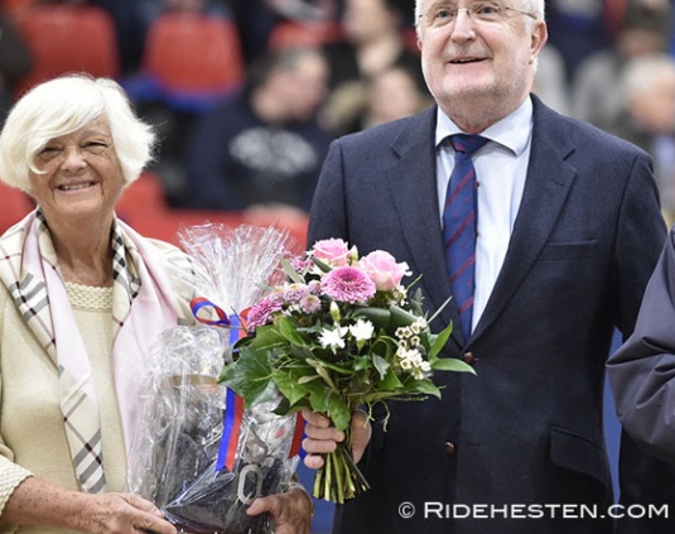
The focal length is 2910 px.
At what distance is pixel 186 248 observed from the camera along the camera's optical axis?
5.96 metres

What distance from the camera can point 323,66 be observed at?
51.1 feet

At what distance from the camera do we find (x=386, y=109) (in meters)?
15.5

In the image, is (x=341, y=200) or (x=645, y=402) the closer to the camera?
(x=645, y=402)

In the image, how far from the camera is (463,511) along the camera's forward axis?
589 cm

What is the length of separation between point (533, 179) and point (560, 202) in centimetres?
8

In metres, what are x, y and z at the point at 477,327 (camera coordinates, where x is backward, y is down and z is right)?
(-5.87, 0.12, 0.28)

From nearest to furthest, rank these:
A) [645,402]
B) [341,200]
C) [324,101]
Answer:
[645,402] < [341,200] < [324,101]

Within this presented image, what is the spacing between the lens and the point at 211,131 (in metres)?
14.7

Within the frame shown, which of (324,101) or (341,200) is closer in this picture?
(341,200)

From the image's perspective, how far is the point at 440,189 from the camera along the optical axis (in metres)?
6.15

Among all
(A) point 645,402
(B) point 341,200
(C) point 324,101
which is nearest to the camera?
(A) point 645,402

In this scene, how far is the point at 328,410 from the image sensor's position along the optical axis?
5357 millimetres

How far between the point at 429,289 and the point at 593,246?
35cm

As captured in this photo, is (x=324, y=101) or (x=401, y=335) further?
(x=324, y=101)

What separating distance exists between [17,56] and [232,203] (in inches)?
53.2

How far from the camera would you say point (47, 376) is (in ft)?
19.0

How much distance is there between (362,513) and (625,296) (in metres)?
0.71

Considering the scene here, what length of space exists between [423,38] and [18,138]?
90 cm

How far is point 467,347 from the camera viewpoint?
5.87 meters

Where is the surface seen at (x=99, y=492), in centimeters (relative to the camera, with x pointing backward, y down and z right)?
(-571, 44, -47)

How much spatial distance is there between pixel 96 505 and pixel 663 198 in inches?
412

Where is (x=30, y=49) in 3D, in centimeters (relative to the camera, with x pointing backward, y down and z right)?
(-1529, -114, -161)
